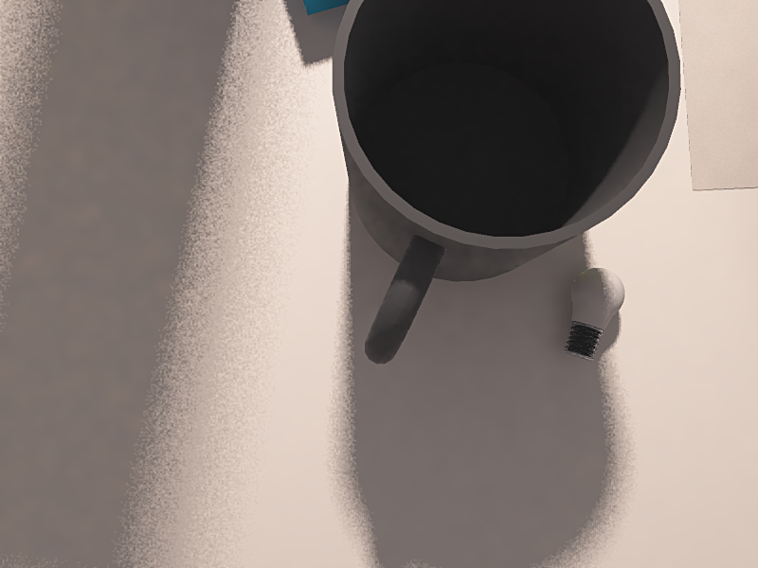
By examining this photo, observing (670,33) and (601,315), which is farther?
(601,315)

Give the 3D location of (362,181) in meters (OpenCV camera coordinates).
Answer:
(-0.004, -0.027, 0.210)

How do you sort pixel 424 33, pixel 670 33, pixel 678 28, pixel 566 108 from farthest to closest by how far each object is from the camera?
pixel 678 28, pixel 566 108, pixel 424 33, pixel 670 33

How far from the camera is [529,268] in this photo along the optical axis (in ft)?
1.004

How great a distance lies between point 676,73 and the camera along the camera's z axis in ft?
0.655

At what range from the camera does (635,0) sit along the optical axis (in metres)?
0.206

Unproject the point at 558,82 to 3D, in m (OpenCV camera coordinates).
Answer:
(0.064, -0.072, 0.283)

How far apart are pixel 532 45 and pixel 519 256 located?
0.309 feet

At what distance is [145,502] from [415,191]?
6.14 inches

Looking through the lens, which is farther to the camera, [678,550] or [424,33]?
[678,550]

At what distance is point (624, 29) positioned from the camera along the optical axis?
0.220 metres

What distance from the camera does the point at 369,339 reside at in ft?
0.742

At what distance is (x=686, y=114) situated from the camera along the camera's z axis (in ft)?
1.018

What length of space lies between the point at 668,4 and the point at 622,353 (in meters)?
0.139

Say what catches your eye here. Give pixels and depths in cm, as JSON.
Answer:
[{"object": "bulb", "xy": [592, 310], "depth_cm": 28.8}]

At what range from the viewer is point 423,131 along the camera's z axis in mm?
306

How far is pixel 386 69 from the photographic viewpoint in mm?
279

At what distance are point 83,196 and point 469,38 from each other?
15.8cm
